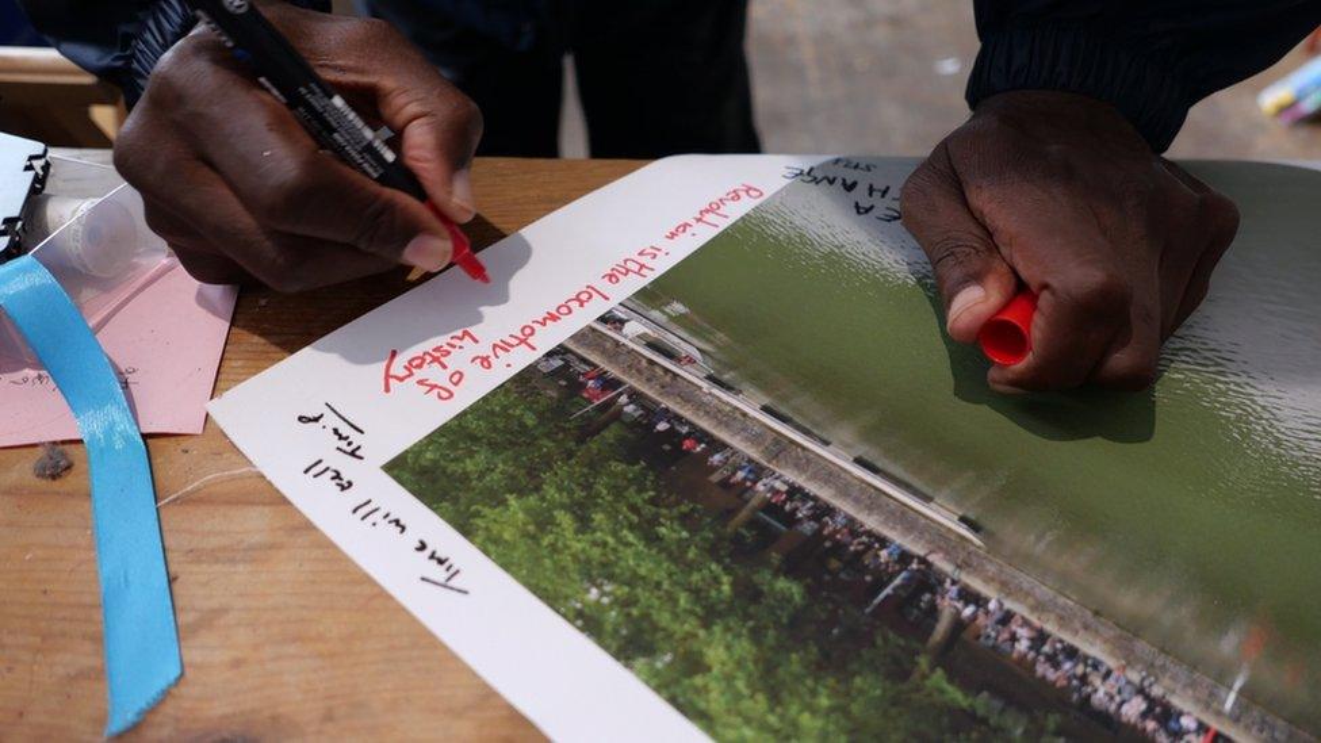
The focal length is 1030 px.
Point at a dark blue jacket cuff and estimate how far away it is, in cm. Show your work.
Location: (1083, 76)
Edge pixels: (983, 49), (1194, 100)
Span in pixels = √((1194 - 983)² + (100 - 49)²) = 217 px
Real span ≈ 8.5 cm
Distance = focal length × real span / span in pixels = 1030 × 8.5 / 217 = 40.3 cm
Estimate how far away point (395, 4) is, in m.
0.530
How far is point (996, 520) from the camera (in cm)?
31.8
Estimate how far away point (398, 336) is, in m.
0.367
